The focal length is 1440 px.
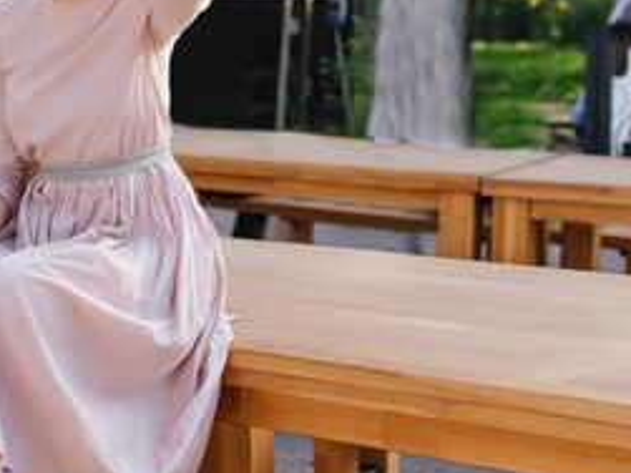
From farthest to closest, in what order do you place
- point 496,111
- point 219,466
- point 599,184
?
1. point 496,111
2. point 599,184
3. point 219,466

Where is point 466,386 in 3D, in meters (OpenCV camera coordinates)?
(0.21, 0.21, 2.09)

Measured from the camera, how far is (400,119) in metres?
10.5

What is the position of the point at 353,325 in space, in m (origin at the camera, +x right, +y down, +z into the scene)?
(0.06, 0.15, 2.48)

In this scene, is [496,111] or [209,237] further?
[496,111]

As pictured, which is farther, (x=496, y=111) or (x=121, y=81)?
(x=496, y=111)

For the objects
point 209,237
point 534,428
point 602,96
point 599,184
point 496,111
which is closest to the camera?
point 534,428

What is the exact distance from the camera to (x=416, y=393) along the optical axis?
2133 millimetres

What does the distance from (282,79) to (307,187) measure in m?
6.53

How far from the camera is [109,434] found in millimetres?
2095

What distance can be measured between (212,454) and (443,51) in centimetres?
762

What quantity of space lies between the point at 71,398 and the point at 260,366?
36cm

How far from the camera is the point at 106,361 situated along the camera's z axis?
83.3 inches

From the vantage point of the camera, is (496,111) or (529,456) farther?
(496,111)

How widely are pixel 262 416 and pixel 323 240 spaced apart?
6.08m

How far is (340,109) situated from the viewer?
503 inches

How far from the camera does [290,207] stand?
5524 millimetres

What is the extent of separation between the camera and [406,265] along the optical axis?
3.17 metres

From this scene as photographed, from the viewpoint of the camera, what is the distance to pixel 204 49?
428 inches

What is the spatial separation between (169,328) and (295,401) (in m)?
0.23

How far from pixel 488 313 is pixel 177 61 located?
8511 millimetres

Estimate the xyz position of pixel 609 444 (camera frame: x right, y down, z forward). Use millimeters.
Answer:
(384, 272, 1993)

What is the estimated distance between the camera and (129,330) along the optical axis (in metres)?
2.13
